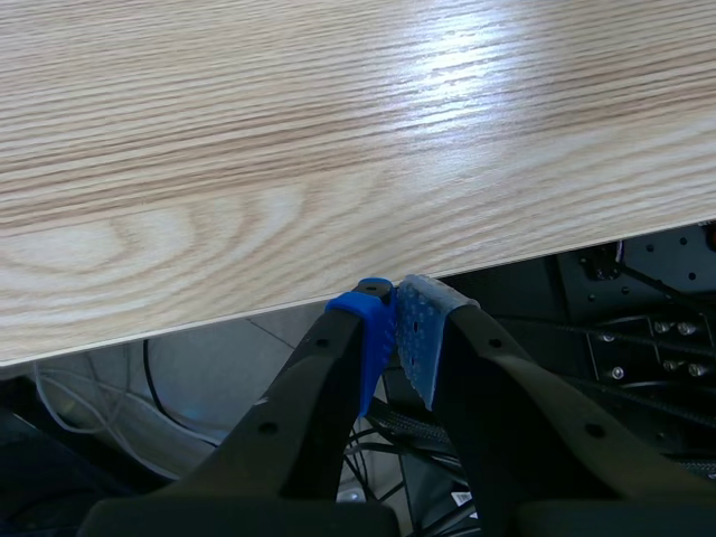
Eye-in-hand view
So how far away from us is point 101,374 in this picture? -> 0.833 meters
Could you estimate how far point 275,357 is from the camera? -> 0.849 meters
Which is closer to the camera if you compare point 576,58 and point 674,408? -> point 576,58
